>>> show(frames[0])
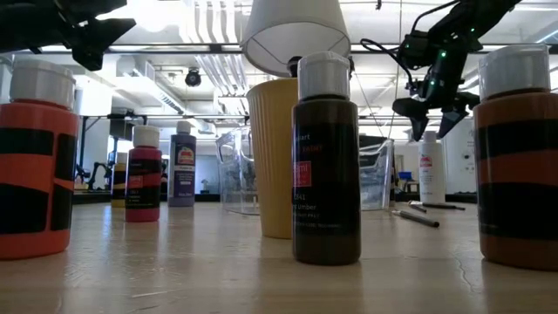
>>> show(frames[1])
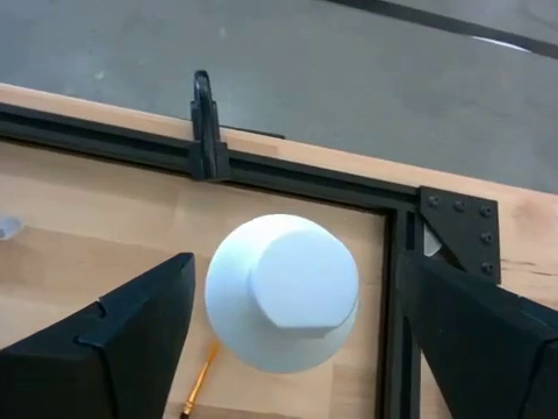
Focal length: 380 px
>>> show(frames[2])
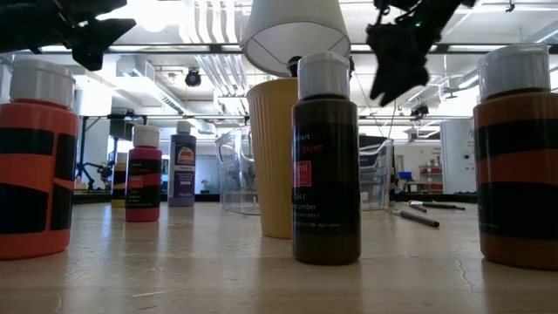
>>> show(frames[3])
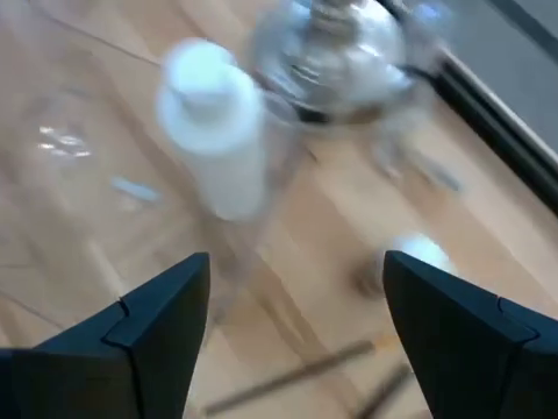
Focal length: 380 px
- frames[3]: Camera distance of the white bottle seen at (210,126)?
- 16.8 centimeters
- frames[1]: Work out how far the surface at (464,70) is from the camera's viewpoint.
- 154.2 centimeters
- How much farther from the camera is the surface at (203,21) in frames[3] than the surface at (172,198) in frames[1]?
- 9.6 centimeters
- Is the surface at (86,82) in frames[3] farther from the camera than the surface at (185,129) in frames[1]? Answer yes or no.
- Yes
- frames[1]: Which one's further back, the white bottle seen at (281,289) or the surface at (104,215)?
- The surface at (104,215)
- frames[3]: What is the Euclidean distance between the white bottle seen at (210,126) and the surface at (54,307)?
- 21.7 centimeters
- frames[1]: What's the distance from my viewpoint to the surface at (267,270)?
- 9.0 centimeters
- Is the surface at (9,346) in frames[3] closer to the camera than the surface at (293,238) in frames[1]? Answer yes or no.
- No
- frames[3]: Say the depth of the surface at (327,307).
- 29.3 centimeters
